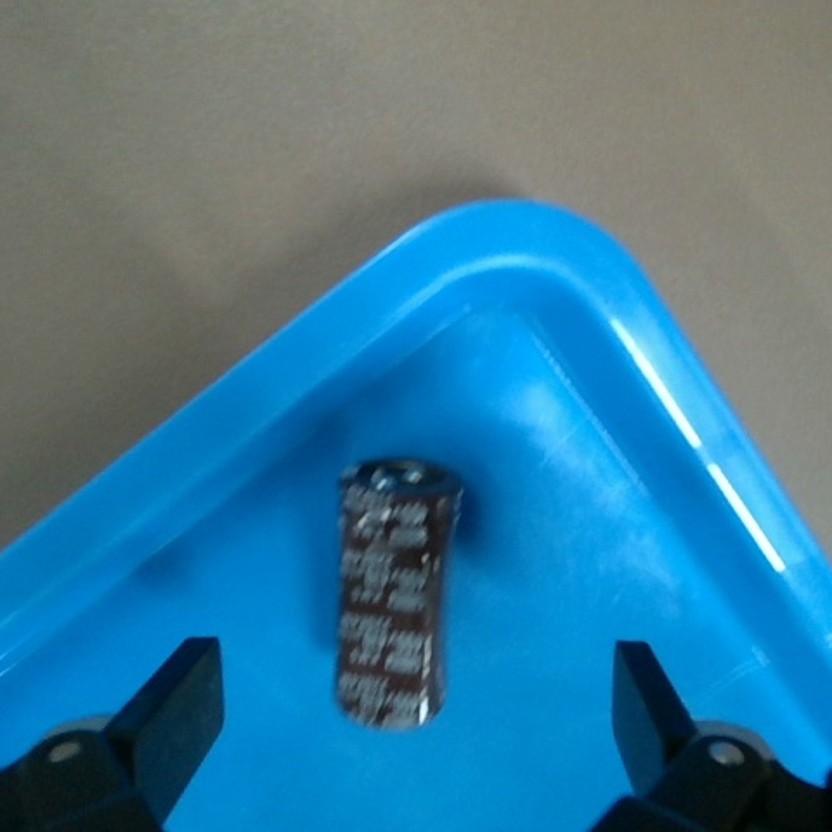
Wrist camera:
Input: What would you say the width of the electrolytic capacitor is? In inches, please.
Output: 0.9
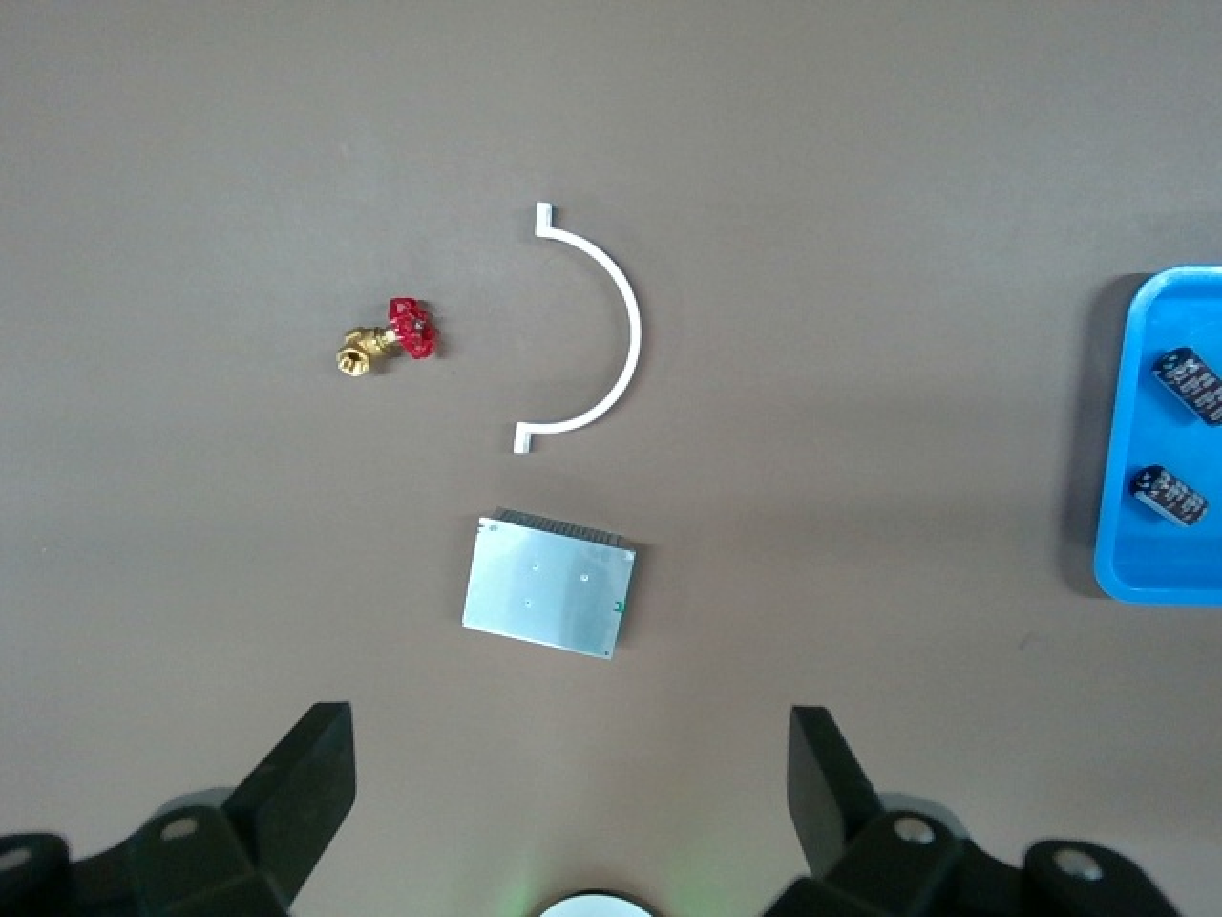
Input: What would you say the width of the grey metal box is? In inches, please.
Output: 5.1
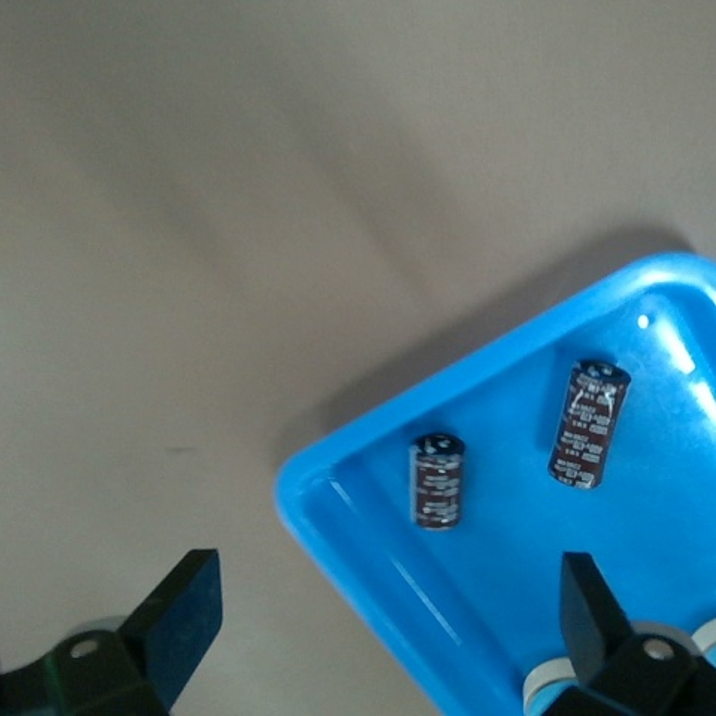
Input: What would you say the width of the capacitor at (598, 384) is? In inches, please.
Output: 1.0
